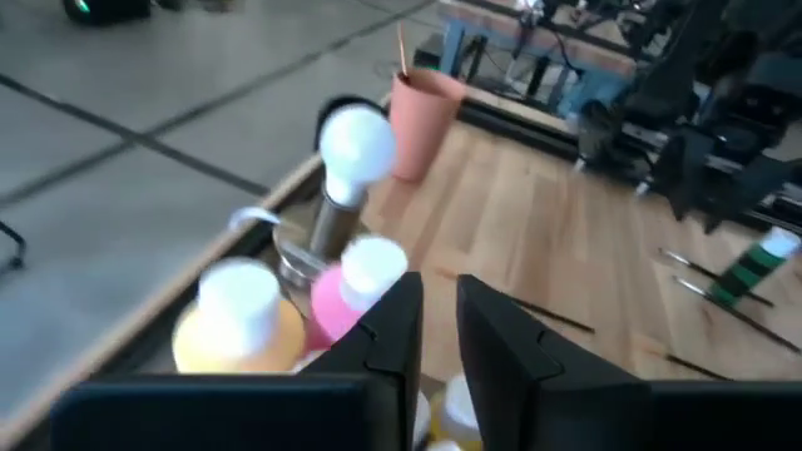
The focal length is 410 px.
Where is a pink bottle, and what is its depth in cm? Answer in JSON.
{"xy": [355, 282], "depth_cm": 17.2}
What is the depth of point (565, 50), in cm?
155.2
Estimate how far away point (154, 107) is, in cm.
211.5
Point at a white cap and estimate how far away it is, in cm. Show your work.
Position in the image: (238, 287)
Opposite edges: (239, 258), (239, 356)
Apparent size = 356 - 258 = 98 px
True size ≈ 3.6 cm
Distance = focal length * true size / apparent size = 410 * 3.6 / 98 = 15.1 cm
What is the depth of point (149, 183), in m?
1.658
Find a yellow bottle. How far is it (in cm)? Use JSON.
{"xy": [238, 333], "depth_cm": 14.4}
